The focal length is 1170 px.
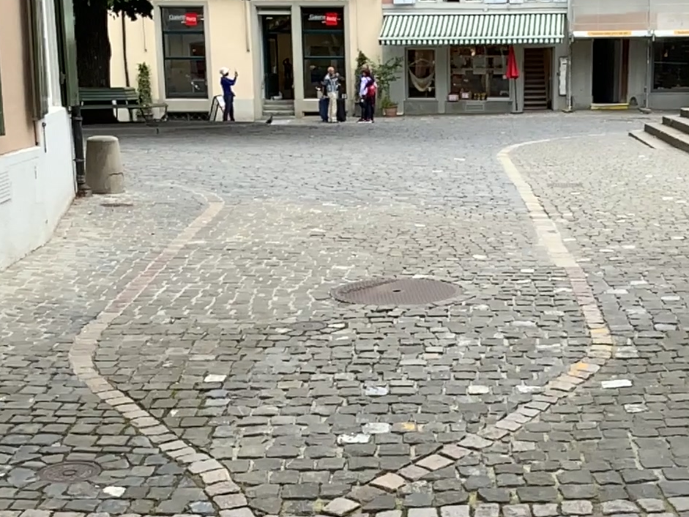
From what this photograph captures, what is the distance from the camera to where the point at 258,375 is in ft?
15.5

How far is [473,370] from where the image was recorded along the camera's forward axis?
4.72 m

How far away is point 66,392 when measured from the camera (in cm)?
458

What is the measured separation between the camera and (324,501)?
11.5 feet

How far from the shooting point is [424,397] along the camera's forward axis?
14.4 feet

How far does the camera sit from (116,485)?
144 inches
